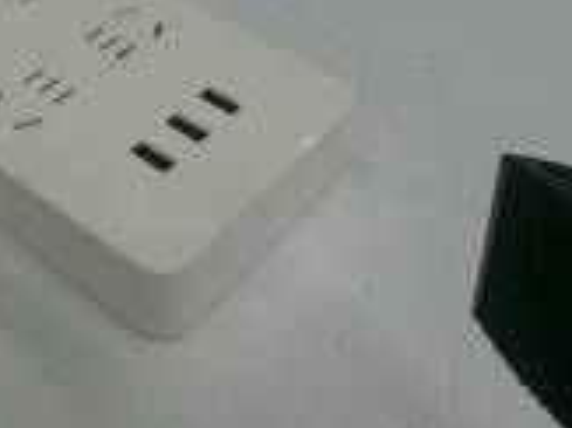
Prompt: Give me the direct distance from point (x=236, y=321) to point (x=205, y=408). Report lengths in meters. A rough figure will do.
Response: 0.03 meters

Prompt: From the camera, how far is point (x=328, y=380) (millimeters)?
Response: 195 millimeters

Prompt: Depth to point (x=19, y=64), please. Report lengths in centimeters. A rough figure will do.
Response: 21 centimeters

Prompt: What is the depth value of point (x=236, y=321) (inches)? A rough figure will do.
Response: 8 inches

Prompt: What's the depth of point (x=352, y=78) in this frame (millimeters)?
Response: 271 millimeters

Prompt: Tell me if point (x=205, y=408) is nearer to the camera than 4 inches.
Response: no

